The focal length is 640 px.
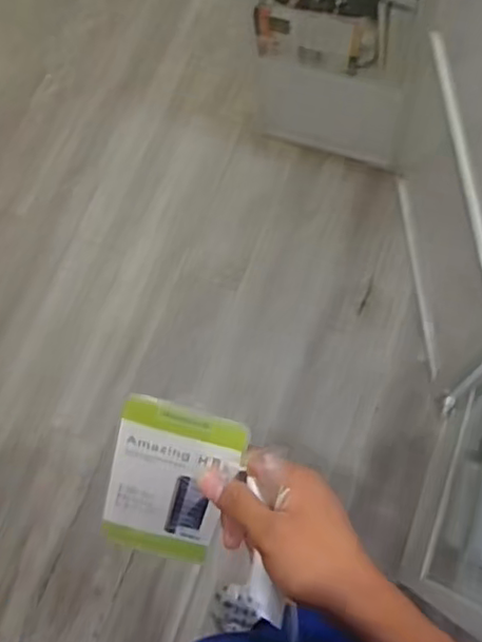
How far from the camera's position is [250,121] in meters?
1.662

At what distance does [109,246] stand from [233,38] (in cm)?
68.6

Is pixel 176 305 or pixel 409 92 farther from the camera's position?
pixel 176 305

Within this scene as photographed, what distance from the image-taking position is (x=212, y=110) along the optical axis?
67.52 inches

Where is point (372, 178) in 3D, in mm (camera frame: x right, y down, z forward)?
(343, -371, 1638)

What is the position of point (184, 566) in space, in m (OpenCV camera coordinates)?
(-0.115, 0.500, 1.340)

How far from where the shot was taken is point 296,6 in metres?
1.260

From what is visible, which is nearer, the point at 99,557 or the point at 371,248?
the point at 99,557

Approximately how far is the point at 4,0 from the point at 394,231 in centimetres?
137.3

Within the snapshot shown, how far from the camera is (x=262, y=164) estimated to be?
64.95 inches

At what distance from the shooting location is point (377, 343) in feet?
4.832

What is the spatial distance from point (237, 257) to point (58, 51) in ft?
2.812

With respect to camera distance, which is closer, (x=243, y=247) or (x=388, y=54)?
(x=388, y=54)

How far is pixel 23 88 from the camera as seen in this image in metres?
1.832

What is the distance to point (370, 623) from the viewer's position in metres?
0.402

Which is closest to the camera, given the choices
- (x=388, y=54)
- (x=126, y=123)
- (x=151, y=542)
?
(x=151, y=542)

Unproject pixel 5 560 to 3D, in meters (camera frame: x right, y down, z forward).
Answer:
(-0.500, 0.508, 1.413)

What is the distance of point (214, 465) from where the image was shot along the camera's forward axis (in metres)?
0.459

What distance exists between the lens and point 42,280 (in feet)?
5.310

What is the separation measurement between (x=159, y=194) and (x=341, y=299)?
0.540 metres

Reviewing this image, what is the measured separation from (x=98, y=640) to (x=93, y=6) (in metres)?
1.657

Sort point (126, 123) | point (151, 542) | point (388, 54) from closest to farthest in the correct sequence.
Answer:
point (151, 542) → point (388, 54) → point (126, 123)

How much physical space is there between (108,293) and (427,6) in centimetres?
95.0
